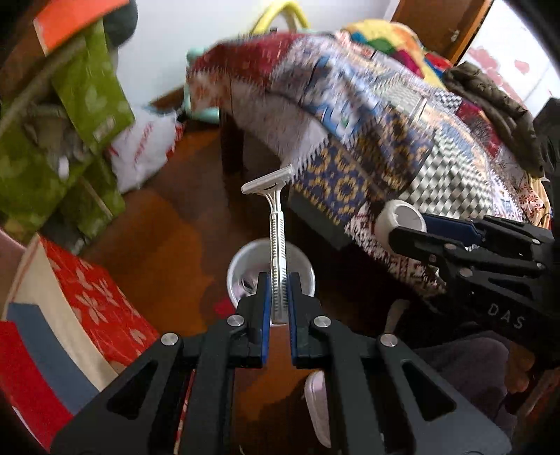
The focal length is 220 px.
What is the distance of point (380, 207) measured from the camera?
0.341 metres

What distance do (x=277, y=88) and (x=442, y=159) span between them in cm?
31.9

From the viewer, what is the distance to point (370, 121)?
290 mm

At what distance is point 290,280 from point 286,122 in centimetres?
32.1

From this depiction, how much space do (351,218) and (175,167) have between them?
67.0 centimetres

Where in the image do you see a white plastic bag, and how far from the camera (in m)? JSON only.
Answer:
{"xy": [140, 151], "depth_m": 0.593}

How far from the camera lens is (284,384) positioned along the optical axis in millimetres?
506

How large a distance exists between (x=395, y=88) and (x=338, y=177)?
295 mm

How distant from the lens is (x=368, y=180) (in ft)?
1.124

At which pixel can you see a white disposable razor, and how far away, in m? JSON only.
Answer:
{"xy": [275, 224], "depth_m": 0.142}

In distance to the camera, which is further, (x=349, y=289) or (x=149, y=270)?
(x=349, y=289)

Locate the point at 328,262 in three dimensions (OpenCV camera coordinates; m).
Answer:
(0.157, 0.120, 0.677)

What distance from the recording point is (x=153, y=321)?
1.674 feet

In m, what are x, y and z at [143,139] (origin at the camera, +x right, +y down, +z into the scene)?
(-0.465, -0.290, 0.578)

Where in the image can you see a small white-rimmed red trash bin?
(305,277)

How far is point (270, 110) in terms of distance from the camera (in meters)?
0.358

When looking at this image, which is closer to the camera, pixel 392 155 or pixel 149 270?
pixel 392 155

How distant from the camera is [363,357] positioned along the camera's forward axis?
0.203 feet

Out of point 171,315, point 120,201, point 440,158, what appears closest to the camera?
point 440,158

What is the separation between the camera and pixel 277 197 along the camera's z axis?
149 mm
